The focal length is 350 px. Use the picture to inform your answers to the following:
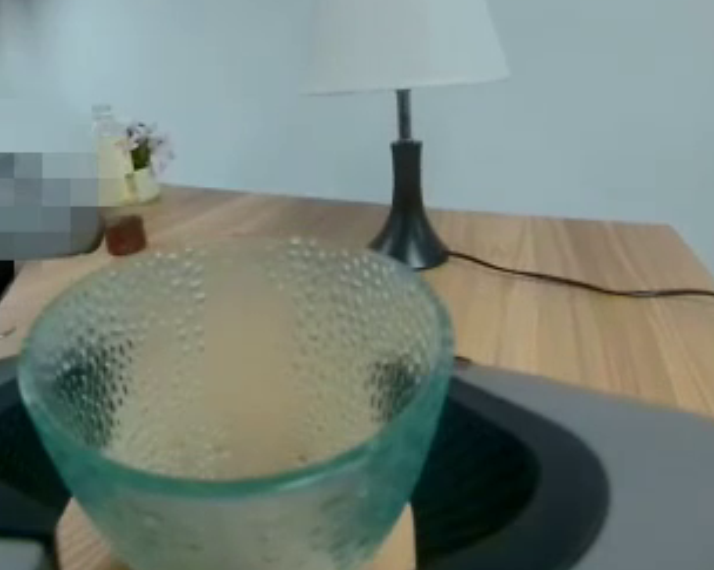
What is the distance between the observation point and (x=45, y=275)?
38.7cm

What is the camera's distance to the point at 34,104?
1941 millimetres

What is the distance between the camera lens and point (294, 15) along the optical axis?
0.990 meters

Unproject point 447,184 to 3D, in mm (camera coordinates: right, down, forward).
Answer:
(295, -305, 1132)

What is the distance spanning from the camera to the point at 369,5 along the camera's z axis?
22.6cm

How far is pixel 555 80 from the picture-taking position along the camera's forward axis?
0.866m

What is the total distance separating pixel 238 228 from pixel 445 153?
779 millimetres

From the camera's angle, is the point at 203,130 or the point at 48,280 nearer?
the point at 48,280

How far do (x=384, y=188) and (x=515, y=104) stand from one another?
498 mm

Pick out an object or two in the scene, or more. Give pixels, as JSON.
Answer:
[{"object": "cup", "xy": [238, 444]}]

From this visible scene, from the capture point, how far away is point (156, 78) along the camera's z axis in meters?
1.353

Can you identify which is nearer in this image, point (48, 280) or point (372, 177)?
point (48, 280)

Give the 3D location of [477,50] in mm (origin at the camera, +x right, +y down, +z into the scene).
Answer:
(110, -179, 254)

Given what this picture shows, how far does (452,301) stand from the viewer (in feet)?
1.181

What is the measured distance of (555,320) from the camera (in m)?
0.321

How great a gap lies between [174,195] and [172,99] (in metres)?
1.029

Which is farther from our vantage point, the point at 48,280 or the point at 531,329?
the point at 48,280

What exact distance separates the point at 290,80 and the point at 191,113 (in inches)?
23.11
